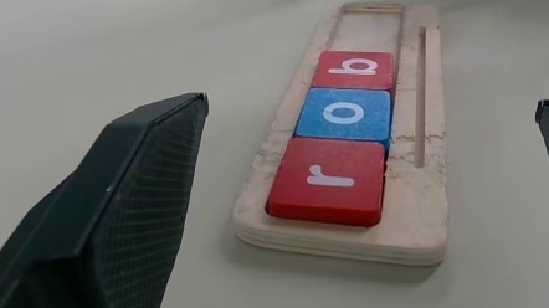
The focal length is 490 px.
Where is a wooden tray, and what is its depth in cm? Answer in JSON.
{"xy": [409, 236], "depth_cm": 12.4}
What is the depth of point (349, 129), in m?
0.155
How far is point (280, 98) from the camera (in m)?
0.192
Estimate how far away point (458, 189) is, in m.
0.146
